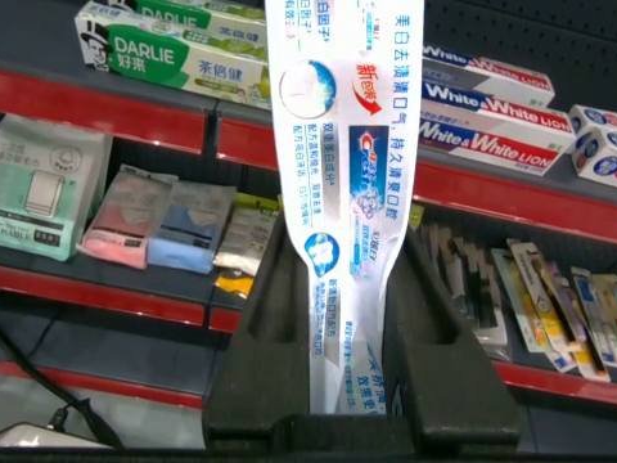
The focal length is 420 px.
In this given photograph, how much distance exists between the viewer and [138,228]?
764mm

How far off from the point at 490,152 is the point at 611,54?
0.352 meters

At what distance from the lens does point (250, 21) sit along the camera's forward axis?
445mm

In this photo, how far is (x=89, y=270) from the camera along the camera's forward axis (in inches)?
29.17

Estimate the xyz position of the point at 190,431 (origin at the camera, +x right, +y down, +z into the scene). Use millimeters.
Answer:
(-300, 504, 1055)

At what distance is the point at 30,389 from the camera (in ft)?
3.352

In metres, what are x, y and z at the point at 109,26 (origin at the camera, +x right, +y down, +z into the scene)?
(-0.188, -0.193, 0.393)

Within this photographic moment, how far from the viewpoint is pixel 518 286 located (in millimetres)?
863

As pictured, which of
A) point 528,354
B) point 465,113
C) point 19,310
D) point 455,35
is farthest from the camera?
point 19,310

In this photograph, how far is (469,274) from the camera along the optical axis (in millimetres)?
834

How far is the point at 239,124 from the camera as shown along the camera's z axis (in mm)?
416

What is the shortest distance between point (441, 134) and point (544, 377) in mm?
595

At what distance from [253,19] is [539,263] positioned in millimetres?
762

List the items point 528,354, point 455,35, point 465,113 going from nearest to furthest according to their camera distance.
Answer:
point 465,113, point 455,35, point 528,354

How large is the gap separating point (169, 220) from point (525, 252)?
730 millimetres

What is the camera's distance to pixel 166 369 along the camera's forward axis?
1.036 meters

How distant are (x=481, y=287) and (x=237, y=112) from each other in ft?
2.015

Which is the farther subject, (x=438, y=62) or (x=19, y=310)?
(x=19, y=310)

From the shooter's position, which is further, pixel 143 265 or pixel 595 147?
pixel 143 265

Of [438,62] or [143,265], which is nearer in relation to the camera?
[438,62]

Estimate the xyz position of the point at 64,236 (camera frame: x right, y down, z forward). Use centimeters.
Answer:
(-42.6, 0.8, 72.4)

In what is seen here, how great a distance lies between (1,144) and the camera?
72.0 cm

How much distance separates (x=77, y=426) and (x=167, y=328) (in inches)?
11.42
